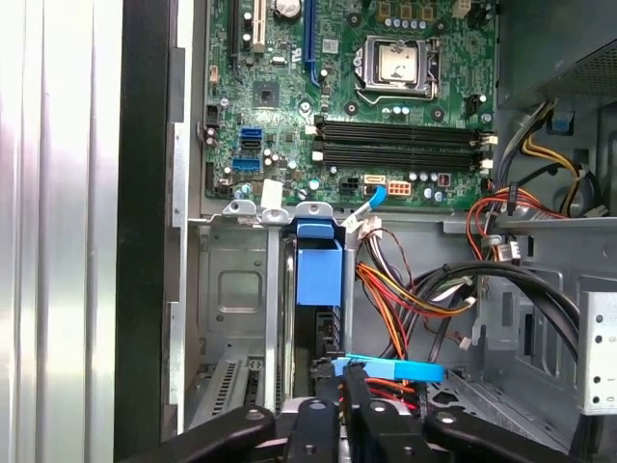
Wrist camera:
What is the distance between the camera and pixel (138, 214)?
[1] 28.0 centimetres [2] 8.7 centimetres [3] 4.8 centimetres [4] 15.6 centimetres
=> 4
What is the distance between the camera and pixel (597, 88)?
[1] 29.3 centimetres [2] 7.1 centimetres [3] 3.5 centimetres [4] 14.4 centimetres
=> 1
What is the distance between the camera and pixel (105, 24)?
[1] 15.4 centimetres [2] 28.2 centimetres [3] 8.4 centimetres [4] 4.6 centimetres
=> 1
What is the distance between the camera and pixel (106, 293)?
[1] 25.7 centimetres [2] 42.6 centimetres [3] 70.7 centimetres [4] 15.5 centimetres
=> 4
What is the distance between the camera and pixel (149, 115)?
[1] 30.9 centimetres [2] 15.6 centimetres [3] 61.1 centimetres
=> 2
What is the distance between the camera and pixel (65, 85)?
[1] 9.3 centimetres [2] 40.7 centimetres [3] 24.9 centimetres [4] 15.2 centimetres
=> 4
